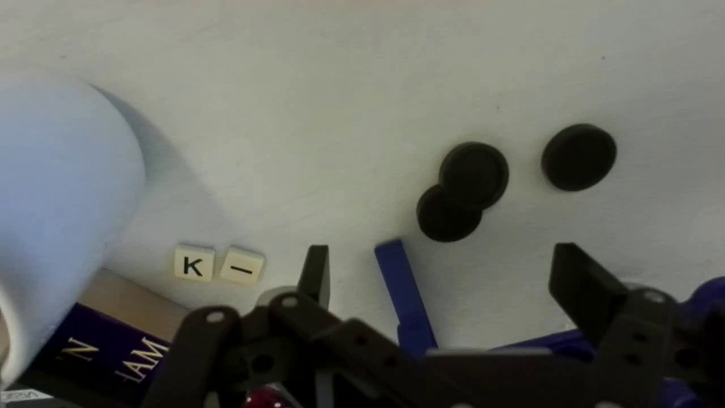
estimated 3D distance, the point at (316, 280) to the white mug seen at (57, 164) = 90mm
the white mug seen at (57, 164) or the point at (317, 76) nearer camera = The white mug seen at (57, 164)
the point at (546, 89) vs the point at (527, 271) closest = The point at (546, 89)
the point at (668, 345) camera range = 89mm
foreground pick, the point at (542, 47) vs the point at (316, 280) = The point at (316, 280)
est. distance the point at (546, 89) to the point at (527, 271) = 102mm
the point at (631, 98) z-depth = 177mm
